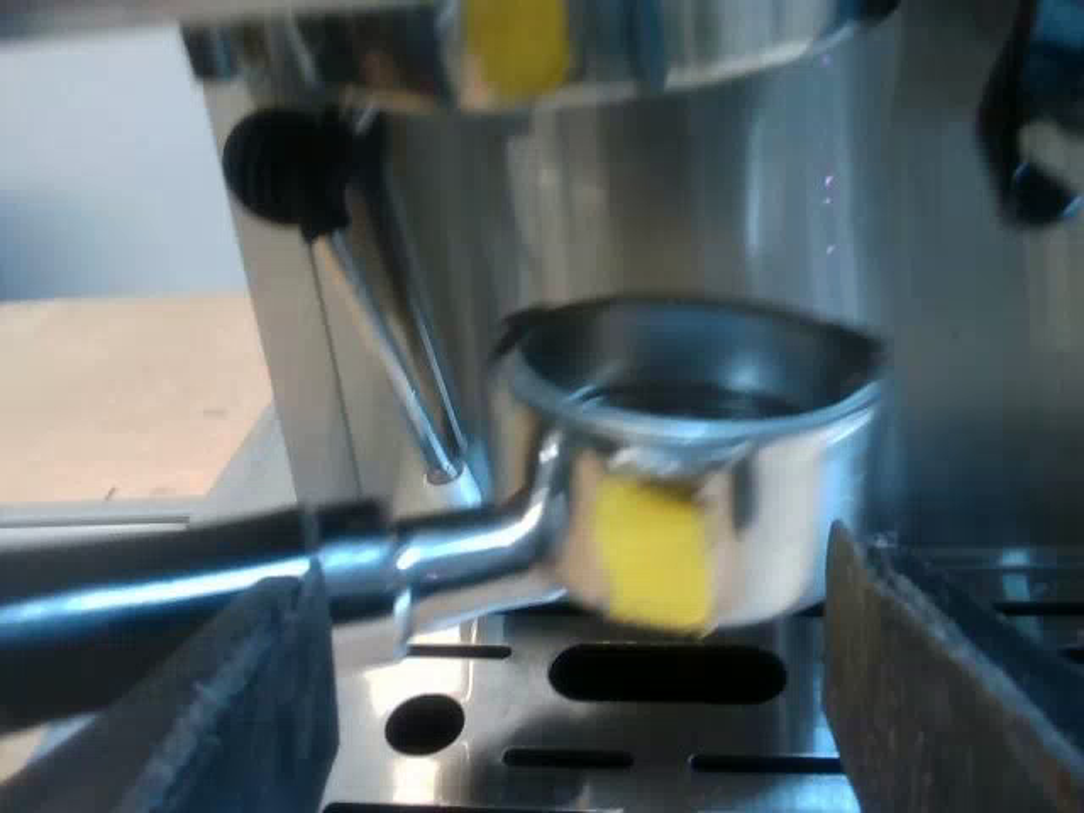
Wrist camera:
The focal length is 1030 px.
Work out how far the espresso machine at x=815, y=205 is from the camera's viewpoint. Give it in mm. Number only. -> 236
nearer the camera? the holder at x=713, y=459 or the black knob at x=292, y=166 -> holder
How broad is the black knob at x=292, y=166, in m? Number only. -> 0.028
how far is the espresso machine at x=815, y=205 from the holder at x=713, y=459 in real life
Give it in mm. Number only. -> 115
